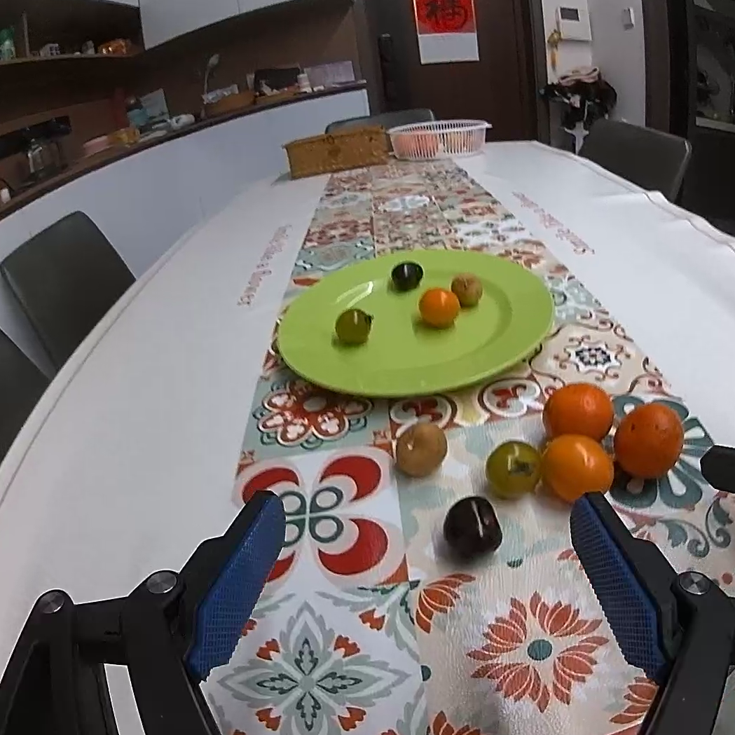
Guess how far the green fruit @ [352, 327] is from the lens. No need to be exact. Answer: 318 millimetres
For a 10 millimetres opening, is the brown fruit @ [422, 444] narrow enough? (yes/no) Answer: no
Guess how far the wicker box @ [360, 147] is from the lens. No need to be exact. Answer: 950 millimetres
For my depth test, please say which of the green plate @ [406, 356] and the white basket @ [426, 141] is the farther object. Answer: the white basket
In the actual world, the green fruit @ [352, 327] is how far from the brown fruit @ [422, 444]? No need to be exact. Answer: 133 millimetres
